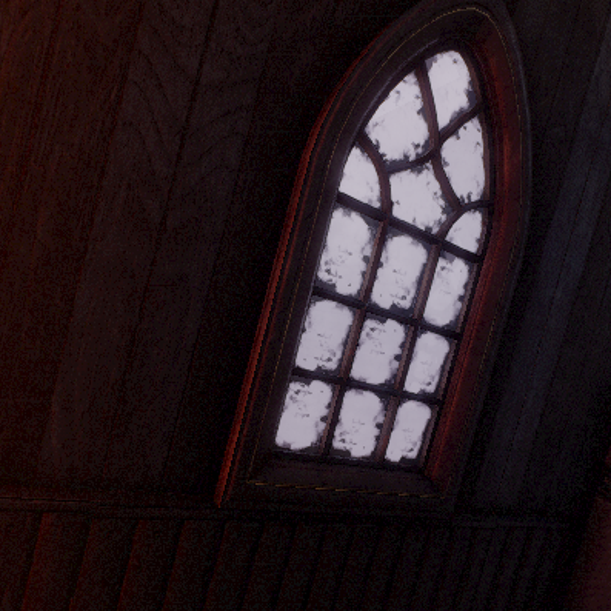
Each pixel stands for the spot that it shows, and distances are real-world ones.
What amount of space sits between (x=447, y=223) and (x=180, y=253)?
1.19 meters

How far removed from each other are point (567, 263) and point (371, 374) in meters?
3.08

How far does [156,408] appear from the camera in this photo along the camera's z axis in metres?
1.71

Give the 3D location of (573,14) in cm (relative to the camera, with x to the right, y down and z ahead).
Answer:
(129, -137, 248)

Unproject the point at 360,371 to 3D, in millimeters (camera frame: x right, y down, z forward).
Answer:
(657, 796, 5651)

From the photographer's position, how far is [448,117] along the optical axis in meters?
4.97

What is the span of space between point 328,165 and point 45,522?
5.01 ft

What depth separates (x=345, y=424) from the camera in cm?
564

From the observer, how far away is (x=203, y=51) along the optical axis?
173 centimetres

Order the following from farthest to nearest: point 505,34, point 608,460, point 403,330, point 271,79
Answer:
point 403,330 > point 608,460 > point 505,34 > point 271,79

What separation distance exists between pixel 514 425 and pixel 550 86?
66.6 inches

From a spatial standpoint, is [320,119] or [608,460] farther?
[608,460]

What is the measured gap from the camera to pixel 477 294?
232 cm

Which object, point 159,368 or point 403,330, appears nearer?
point 159,368

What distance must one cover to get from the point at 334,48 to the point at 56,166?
1061 millimetres

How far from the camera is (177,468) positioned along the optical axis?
1754 mm

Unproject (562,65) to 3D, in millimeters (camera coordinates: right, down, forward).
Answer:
(1253, -1142, 2478)

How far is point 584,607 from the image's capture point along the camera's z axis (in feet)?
8.64

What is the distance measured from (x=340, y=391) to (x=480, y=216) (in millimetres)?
1134

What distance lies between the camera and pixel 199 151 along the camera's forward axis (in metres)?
1.74

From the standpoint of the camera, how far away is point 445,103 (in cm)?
476

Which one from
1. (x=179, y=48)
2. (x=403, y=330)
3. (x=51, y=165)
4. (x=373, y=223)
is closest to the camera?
(x=51, y=165)

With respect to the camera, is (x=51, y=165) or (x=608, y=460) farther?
(x=608, y=460)
